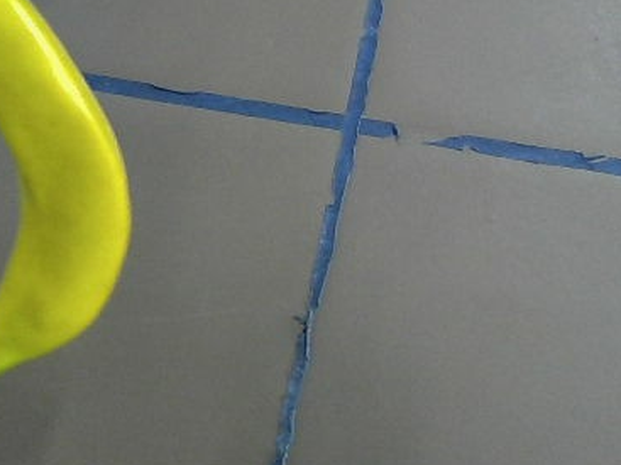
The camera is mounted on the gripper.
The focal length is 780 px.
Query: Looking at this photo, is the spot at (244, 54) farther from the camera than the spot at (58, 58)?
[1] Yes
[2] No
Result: 1
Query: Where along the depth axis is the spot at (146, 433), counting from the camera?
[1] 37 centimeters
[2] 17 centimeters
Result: 1
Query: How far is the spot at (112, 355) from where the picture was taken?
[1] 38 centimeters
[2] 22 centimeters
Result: 1
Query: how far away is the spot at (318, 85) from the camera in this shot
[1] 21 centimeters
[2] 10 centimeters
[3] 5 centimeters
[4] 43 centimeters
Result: 4
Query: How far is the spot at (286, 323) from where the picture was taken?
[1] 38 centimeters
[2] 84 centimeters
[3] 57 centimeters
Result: 1
